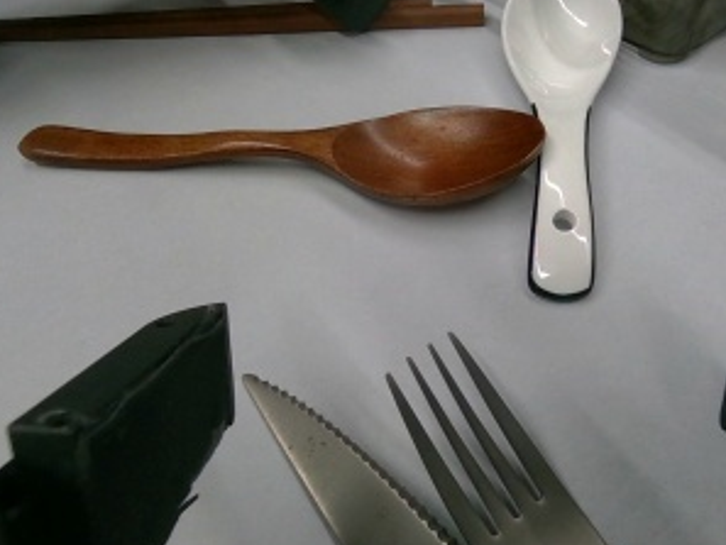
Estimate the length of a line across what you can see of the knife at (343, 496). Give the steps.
Physical size: about 1.5 cm
Opposite edges: (323, 518), (376, 464)
Size in the image = sqrt((376 - 323)^2 + (518 - 464)^2) = 76 px
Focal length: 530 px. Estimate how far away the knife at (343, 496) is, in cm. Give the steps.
Distance = focal length * physical size / size in the image = 530 * 1.5 / 76 = 10.5 cm
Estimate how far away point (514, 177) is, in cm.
15.2
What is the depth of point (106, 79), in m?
0.223
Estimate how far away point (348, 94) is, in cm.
20.0
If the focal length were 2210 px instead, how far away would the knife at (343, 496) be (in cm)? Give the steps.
Distance = focal length * physical size / size in the image = 2210 * 1.5 / 76 = 43.6 cm
